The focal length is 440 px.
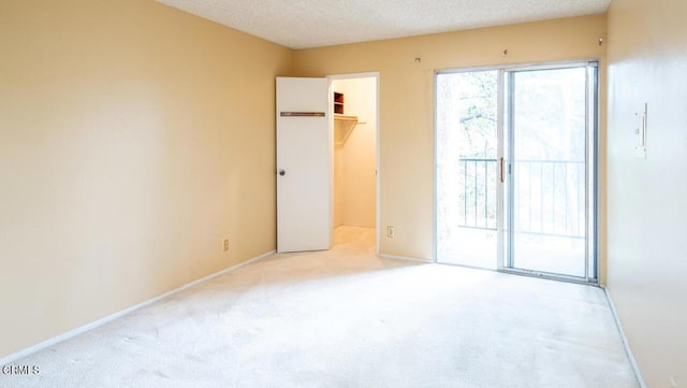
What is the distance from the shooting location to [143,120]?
3531 mm

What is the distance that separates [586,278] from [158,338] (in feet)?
12.1

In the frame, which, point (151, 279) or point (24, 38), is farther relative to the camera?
point (151, 279)

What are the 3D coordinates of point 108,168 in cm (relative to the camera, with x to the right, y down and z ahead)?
(-173, -19, 326)

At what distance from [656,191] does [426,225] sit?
2954 millimetres

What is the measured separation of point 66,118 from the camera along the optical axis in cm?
294

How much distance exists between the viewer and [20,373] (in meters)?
2.52

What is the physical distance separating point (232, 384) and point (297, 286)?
5.52 ft

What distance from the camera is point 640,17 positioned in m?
2.41

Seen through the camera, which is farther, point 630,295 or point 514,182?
point 514,182

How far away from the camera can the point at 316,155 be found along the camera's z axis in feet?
17.4

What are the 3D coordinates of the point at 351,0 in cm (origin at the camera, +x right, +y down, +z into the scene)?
(7, -160, 365)

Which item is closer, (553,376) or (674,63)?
(674,63)

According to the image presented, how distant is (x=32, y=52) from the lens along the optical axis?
272cm

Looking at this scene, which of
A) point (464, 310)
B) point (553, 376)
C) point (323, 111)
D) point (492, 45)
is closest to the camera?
point (553, 376)

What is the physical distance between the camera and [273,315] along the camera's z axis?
3375mm

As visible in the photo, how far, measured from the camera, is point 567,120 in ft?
13.6

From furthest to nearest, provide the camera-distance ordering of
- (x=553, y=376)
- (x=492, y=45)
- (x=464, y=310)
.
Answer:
(x=492, y=45)
(x=464, y=310)
(x=553, y=376)

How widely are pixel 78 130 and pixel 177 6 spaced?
1412 millimetres

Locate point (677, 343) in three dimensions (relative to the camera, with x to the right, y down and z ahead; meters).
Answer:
(1.28, 0.57, 1.70)

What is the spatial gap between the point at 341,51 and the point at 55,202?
3.49 meters

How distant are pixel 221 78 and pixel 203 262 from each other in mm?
1798

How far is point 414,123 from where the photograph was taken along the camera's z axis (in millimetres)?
4887
